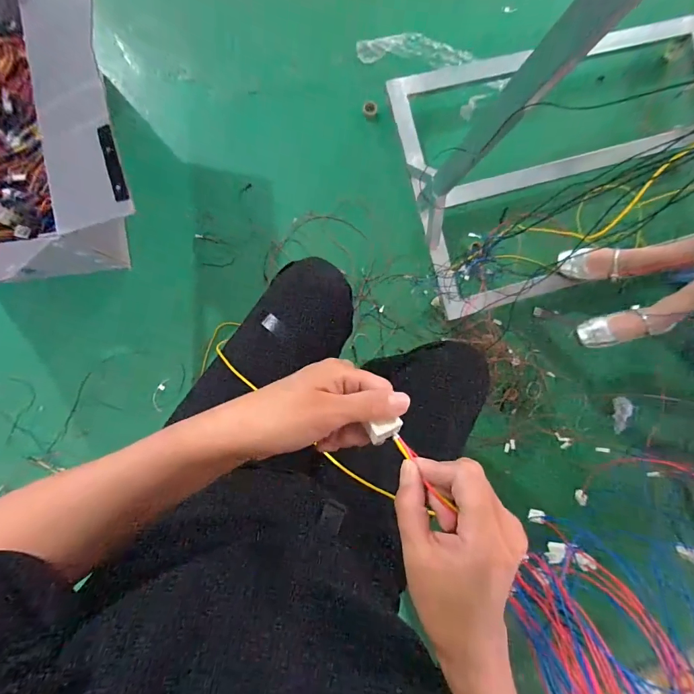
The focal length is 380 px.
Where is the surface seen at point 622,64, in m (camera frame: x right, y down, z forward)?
(0.777, -0.796, 1.061)

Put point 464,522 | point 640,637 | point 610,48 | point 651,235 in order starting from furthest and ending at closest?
1. point 651,235
2. point 610,48
3. point 640,637
4. point 464,522

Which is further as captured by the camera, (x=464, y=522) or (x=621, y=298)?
(x=621, y=298)

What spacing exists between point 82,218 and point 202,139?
504mm

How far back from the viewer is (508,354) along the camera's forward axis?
101.2 centimetres

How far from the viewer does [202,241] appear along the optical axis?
3.317 ft

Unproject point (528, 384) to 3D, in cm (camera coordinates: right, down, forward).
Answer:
(53.4, 11.2, 110.8)

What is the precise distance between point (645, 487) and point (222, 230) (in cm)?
108.2

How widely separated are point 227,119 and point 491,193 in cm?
75.2

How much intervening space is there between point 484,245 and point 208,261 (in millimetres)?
752

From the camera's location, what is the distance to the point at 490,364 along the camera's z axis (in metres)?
1.051

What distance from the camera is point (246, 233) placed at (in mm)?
1014

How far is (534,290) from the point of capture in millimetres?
1087

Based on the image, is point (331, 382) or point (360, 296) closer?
point (331, 382)

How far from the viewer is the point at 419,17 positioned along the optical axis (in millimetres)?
1002

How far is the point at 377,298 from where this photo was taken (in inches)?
41.64

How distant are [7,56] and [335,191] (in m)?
0.769

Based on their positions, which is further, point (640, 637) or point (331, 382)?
point (640, 637)

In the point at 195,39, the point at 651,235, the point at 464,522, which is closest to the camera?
the point at 464,522

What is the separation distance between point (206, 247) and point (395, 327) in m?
0.565

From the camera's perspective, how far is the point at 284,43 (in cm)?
98.6

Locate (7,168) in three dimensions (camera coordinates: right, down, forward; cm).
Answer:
(-69.9, -36.7, 77.3)

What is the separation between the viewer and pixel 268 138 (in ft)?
3.493
